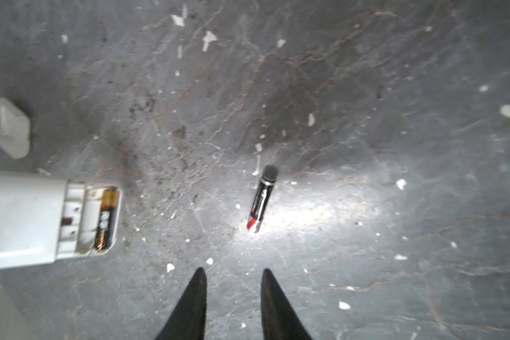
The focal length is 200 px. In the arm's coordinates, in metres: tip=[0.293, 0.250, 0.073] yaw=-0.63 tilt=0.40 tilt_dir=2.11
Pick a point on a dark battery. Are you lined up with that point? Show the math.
Dark battery: pixel (266, 184)
Spot straight below the gripper: (262, 210)
Gap right in the picture: about 0.002 m
Gap up in the picture: about 0.020 m
Picture right, in the arm's axes = (cos(yaw), sin(yaw)) = (cos(-0.63), sin(-0.63)) = (0.808, -0.589)
Picture up, in the arm's axes = (-sin(yaw), cos(yaw)) = (0.589, 0.808)
Move = gap right * picture right + gap up * picture up = 0.002 * (0.808, -0.589) + 0.020 * (0.589, 0.808) = (0.013, 0.015) m
Target = tip + move = (0.293, 0.250) + (0.013, 0.015) = (0.306, 0.265) m
Distance to move = sqrt(0.013^2 + 0.015^2) = 0.01985 m
Lined up (within 0.02 m)? 0.01985 < 0.02, so yes
